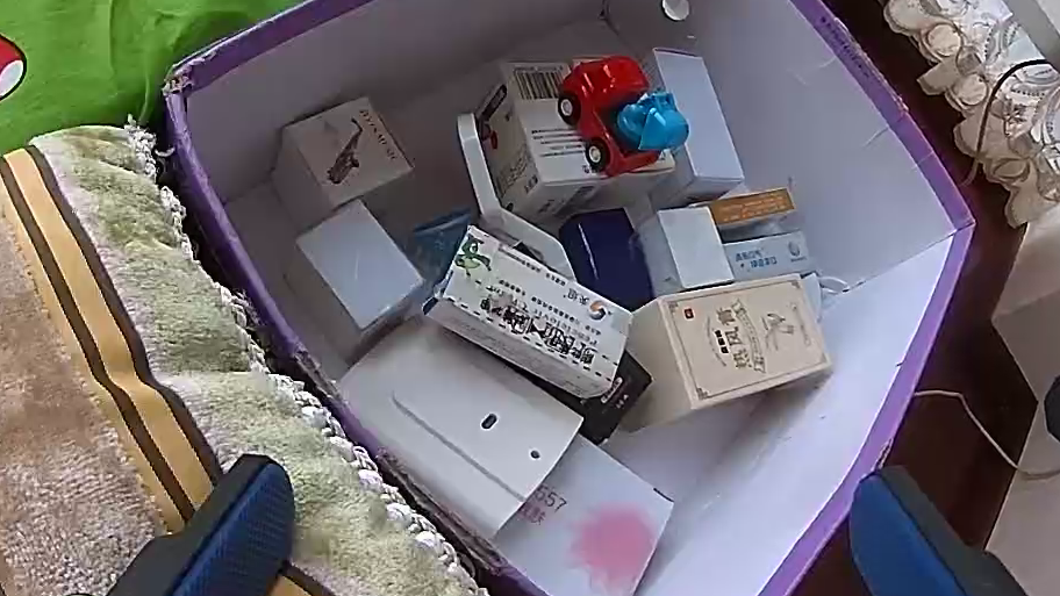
Would a 0.04m slot accommodate the beige box located at (721, 344) widthwise?
1. No
2. Yes
1
Which has more distance from the camera: the striped cushion located at (16, 381) or the beige box located at (721, 344)?
1. the beige box
2. the striped cushion
1
Give me the depth of the purple box located at (759, 480).
1. 0.19m
2. 0.30m
2
Distance between the purple box located at (759, 480) and the beige box located at (721, 344) please
1. 0.03m
2. 0.06m
2
